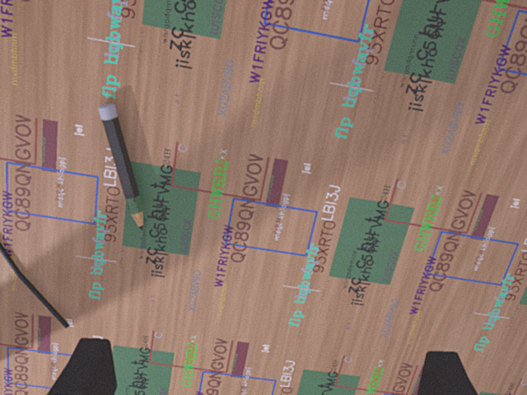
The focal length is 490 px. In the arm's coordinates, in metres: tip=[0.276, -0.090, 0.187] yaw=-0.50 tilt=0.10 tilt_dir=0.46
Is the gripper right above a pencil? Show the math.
Pencil: at (122, 161)
Where the gripper would land: (254, 151)
Gap right in the image ≈ -0.089 m
Gap up in the image ≈ -0.005 m
Image right, in the arm's axes = (cos(yaw), sin(yaw)) = (cos(-0.50), sin(-0.50)) = (0.878, -0.479)
Image up, in the arm's axes = (-sin(yaw), cos(yaw)) = (0.479, 0.878)
Move = gap right · image right + gap up · image up = -0.089 · (0.878, -0.479) + (-0.005) · (0.479, 0.878) = (-0.081, 0.038) m
Target = tip + move = (0.276, -0.090) + (-0.081, 0.038) = (0.195, -0.052) m
Distance to move = √((-0.081)² + 0.038²) = 0.089 m
Lined up (within 0.02 m)? 0.089 ≥ 0.02, so no
